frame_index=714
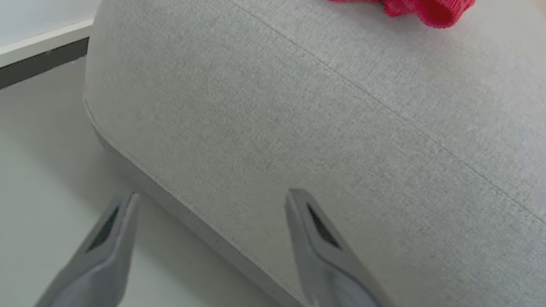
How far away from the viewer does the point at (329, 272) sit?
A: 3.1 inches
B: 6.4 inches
A: 3.1 inches

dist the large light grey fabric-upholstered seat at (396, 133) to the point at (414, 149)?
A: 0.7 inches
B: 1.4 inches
A: 0.7 inches

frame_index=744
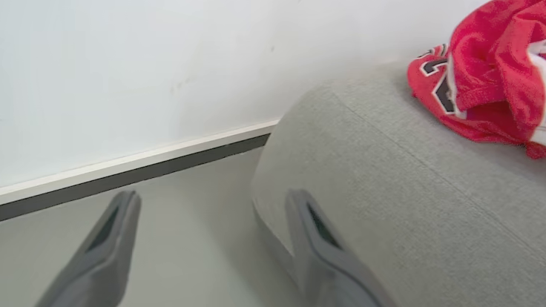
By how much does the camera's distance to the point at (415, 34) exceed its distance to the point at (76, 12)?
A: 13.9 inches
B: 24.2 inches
B: 24.2 inches

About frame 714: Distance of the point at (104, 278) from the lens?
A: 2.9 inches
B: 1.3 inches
A: 2.9 inches

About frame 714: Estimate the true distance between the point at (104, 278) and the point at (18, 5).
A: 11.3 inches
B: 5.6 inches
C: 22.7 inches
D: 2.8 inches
C: 22.7 inches

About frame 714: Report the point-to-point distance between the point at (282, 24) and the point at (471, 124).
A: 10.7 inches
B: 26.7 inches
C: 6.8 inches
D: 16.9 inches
C: 6.8 inches

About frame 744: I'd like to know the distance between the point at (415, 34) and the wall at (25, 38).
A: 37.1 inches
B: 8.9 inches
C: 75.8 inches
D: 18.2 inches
A: 37.1 inches

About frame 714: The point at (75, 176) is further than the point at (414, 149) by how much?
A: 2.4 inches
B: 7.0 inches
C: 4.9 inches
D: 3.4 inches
B: 7.0 inches

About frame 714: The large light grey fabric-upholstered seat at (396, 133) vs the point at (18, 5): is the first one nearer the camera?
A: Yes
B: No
A: Yes

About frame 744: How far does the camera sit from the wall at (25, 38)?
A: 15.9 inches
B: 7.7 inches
A: 15.9 inches

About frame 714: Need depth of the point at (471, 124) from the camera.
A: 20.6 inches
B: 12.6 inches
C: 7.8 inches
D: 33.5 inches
B: 12.6 inches

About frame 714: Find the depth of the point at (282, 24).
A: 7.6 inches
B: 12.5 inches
B: 12.5 inches

